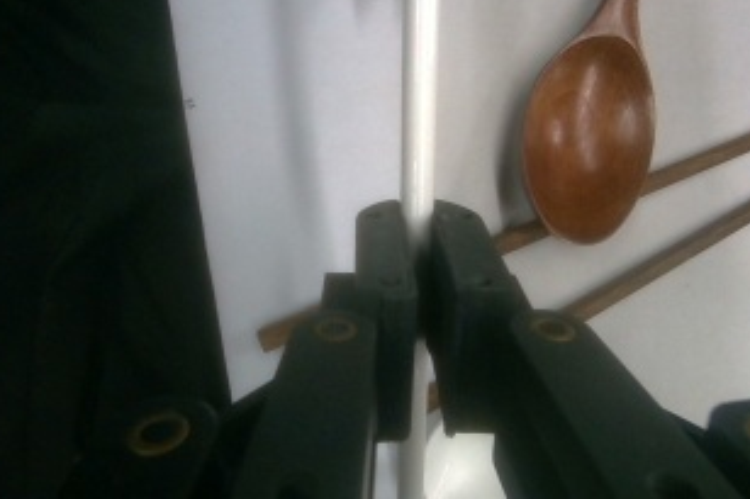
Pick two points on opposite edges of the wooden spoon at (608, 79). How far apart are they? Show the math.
Real size: about 3.3 cm
Edges: (536, 79), (648, 79)
Size in pixels = 648 - 536 = 112 px
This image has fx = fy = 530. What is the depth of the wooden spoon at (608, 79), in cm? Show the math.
Distance = focal length * real size / size in pixels = 530 * 3.3 / 112 = 15.6 cm
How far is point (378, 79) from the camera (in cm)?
16.2
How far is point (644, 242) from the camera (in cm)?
17.2
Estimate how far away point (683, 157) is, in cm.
17.3
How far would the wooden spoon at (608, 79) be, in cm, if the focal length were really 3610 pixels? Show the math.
Distance = focal length * real size / size in pixels = 3610 * 3.3 / 112 = 106.4 cm
